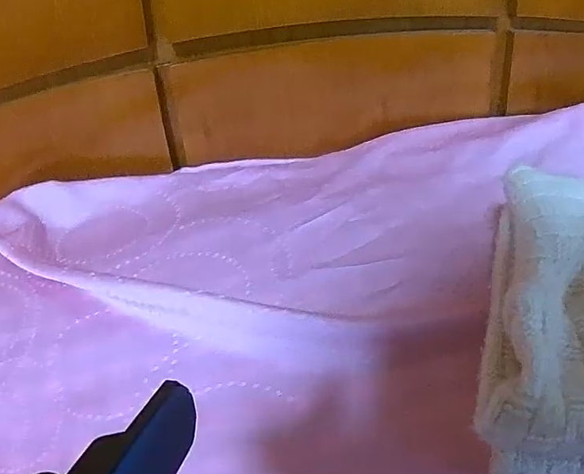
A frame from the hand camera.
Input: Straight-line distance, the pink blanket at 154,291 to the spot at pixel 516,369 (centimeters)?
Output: 23.6 cm
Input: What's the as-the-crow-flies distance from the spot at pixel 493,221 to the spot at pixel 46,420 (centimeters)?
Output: 36.5 cm
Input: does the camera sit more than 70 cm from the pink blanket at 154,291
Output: no
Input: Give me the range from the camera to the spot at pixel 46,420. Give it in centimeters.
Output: 27.0 cm
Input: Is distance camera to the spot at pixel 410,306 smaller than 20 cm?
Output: no
